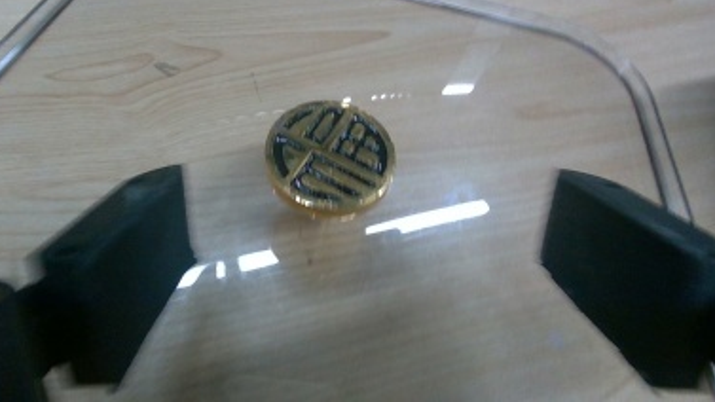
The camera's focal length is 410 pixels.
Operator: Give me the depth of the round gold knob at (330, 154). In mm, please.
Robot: About 103 millimeters
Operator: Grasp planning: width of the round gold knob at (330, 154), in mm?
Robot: About 32 millimeters
